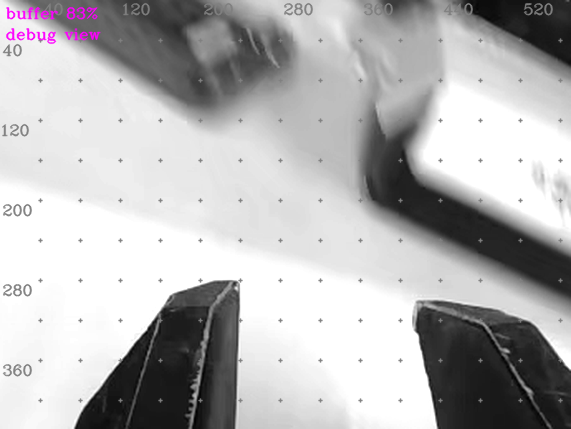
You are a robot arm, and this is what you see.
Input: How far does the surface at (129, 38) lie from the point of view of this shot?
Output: about 33.9 cm
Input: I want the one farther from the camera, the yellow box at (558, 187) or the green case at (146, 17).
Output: the green case
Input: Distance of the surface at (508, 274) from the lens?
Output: about 34.2 cm
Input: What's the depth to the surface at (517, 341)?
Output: about 7.9 cm
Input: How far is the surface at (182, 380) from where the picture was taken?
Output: about 7.0 cm
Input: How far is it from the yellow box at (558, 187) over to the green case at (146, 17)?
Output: about 22.4 cm
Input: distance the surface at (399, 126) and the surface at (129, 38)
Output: about 14.2 cm
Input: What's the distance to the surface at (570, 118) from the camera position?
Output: about 32.5 cm
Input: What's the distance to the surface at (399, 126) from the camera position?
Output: about 31.5 cm
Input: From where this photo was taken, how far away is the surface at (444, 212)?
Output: about 32.6 cm
